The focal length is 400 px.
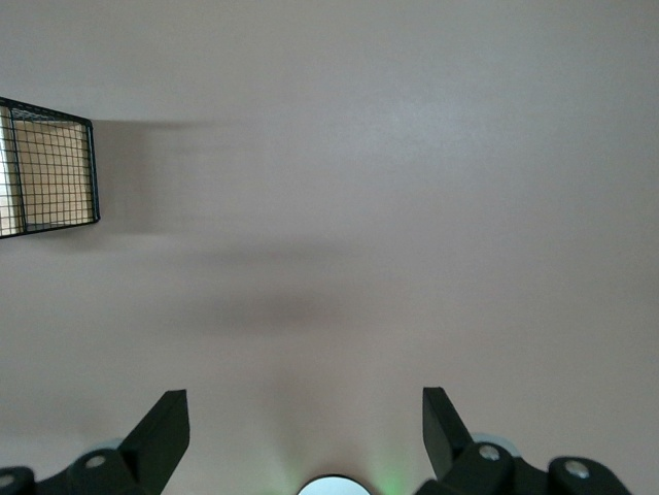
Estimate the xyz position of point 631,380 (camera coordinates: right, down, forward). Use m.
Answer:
(0.480, 0.209, 0.632)

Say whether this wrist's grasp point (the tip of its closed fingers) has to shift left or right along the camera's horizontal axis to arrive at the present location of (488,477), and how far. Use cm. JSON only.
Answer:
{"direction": "right", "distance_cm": 4.8}

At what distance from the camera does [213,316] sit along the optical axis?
649 millimetres

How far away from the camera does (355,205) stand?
60.4 centimetres

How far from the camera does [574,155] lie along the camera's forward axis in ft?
1.886

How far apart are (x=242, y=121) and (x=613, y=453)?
80.2cm

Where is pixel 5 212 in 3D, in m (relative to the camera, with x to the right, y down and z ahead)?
(-0.387, -0.043, 0.468)

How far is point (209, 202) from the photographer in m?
0.615

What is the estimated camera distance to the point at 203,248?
2.064ft

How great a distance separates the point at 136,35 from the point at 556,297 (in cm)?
74.4

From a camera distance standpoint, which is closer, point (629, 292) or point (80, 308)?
point (629, 292)

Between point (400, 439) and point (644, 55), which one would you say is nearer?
point (644, 55)

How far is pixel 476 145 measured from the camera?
580 millimetres

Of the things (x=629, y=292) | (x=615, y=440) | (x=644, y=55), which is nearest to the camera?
(x=644, y=55)

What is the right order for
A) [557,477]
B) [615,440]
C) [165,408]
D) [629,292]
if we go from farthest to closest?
[615,440]
[629,292]
[165,408]
[557,477]

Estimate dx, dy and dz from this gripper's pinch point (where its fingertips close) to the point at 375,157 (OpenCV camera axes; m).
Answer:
(0.075, -0.195, 0.426)

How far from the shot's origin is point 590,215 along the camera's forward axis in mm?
589

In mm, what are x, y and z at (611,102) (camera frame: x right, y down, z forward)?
(396, -208, 560)

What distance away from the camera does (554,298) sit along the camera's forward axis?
615mm

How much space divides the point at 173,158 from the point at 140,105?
90 millimetres

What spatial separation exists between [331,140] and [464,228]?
0.240m

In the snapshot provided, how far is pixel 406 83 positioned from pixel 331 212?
0.708 ft

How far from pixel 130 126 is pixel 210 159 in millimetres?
132

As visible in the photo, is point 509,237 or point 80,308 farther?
point 80,308

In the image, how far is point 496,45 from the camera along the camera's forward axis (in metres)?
0.554

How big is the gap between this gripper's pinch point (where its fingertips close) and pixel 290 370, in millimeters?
519

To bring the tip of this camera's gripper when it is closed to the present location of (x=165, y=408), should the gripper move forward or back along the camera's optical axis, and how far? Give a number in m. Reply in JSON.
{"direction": "back", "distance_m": 0.031}
